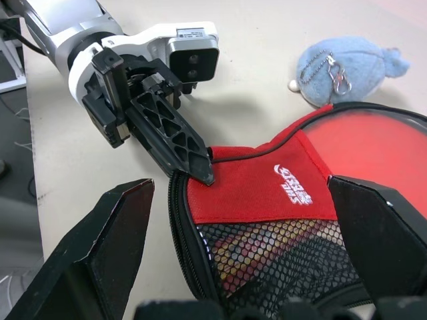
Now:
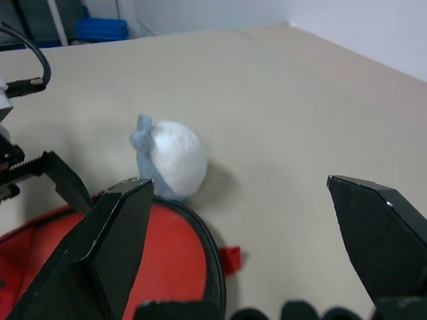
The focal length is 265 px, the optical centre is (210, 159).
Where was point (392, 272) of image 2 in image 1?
on the gripper
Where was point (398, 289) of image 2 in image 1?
on the gripper
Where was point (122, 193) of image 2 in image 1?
on the gripper
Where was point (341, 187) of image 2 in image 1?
on the gripper
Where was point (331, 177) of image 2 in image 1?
on the gripper
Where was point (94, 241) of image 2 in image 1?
on the gripper
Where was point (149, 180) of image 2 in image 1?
on the gripper
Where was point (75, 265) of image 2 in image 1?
on the gripper
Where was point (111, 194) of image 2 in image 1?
on the gripper
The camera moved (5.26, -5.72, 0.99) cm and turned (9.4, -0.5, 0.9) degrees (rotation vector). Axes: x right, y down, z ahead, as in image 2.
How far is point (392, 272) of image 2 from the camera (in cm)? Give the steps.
Same point in image 1: it moves with the camera, so can't triangulate
Depth: about 6.6 cm
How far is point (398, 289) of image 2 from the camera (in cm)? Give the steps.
Same point in image 1: it moves with the camera, so can't triangulate
Depth: about 6.4 cm
